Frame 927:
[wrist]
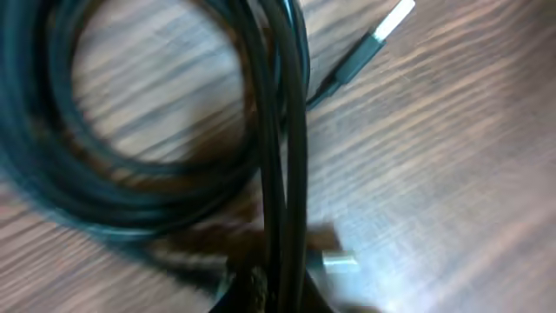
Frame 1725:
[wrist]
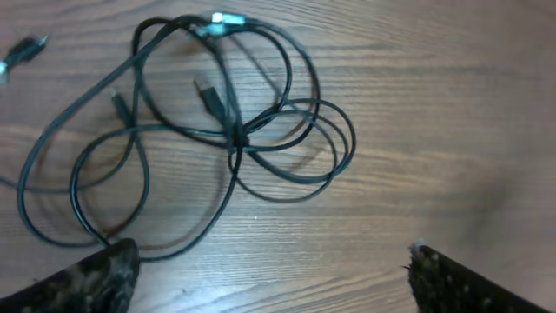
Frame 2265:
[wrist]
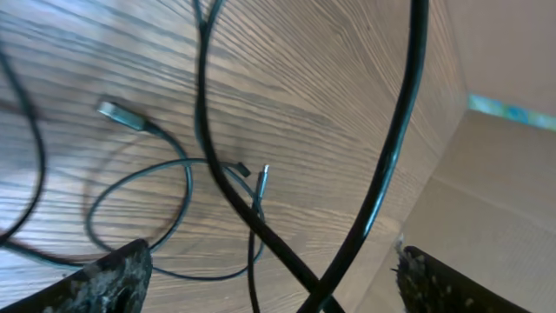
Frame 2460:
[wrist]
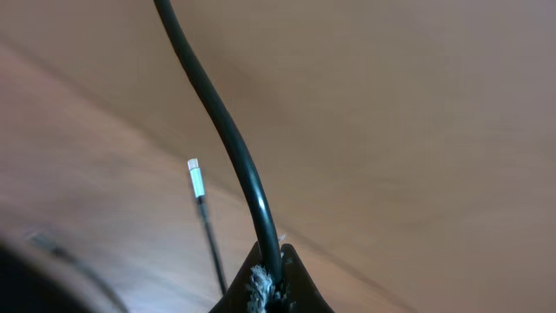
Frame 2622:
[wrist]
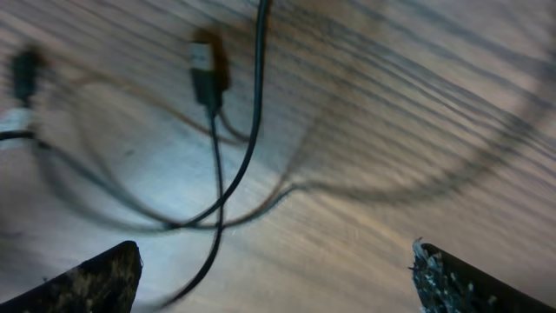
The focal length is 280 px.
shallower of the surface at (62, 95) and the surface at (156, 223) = the surface at (62, 95)
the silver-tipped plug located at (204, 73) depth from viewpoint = 13.5 centimetres
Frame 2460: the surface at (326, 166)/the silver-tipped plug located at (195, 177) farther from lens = the silver-tipped plug located at (195, 177)
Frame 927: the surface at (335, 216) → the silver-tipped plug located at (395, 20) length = 8.0 centimetres
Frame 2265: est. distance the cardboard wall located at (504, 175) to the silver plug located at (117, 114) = 85.6 centimetres
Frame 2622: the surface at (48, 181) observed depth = 18.2 centimetres
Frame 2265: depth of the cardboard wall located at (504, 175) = 70.6 centimetres
